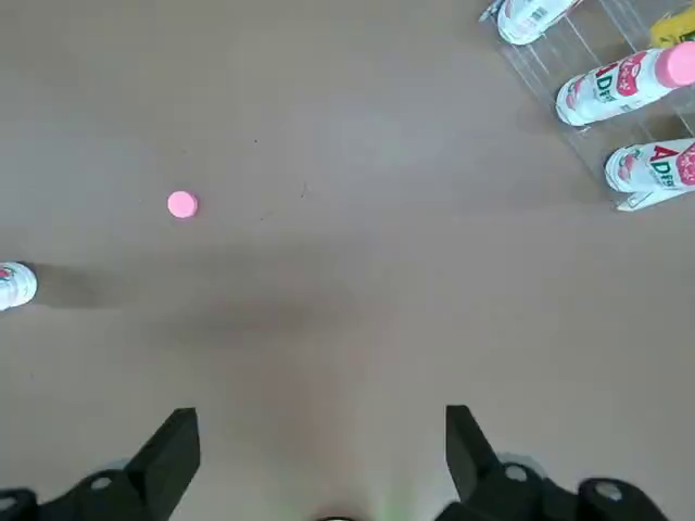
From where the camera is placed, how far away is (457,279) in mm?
638

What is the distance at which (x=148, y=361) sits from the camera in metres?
0.660

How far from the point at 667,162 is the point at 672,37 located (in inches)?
6.01

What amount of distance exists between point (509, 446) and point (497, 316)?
0.227 metres

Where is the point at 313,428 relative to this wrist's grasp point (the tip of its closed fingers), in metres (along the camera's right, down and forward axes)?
(-0.049, 0.215, 0.526)

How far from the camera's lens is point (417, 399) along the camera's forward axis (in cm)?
67.3

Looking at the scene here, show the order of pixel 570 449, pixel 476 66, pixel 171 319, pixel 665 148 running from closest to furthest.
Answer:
1. pixel 665 148
2. pixel 476 66
3. pixel 171 319
4. pixel 570 449

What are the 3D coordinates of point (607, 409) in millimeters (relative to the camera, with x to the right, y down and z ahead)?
(419, 239, 676)

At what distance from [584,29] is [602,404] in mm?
565

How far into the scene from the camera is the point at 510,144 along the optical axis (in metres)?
0.602

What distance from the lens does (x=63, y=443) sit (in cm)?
68.5

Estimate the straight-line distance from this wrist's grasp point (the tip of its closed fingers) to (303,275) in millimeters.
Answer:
485

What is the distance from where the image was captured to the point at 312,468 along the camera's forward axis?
69.4 centimetres

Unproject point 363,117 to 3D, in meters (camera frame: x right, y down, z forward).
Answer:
(0.020, -0.205, 0.595)

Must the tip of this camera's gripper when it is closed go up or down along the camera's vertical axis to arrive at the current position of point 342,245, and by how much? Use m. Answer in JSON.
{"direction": "up", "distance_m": 0.079}

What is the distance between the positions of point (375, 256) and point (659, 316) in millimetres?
454

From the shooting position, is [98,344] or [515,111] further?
[98,344]

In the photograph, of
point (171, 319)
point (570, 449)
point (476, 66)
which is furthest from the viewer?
point (570, 449)

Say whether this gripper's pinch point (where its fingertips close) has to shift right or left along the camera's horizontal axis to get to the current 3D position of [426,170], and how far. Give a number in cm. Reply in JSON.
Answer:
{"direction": "right", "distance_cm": 12.0}

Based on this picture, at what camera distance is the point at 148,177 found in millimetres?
609

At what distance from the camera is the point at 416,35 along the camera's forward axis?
57.5 centimetres

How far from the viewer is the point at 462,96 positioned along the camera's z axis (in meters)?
0.590

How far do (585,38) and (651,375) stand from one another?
52.1cm

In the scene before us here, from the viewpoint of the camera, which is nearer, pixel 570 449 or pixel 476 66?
pixel 476 66

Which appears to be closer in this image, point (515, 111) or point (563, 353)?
point (515, 111)

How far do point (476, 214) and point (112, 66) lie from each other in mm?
557

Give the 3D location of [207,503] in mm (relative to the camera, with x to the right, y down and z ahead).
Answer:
(-239, 408, 706)
